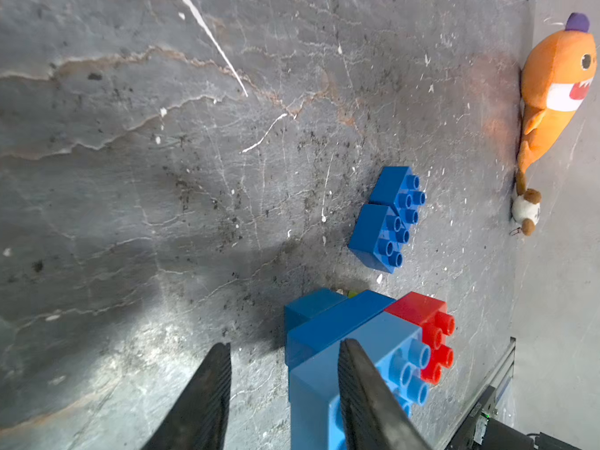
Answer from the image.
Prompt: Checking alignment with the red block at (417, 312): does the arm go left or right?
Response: right

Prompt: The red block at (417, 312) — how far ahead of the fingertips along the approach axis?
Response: 4.3 centimetres

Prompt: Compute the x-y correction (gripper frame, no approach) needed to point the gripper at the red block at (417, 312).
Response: 6.5 centimetres right, then 2.7 centimetres down

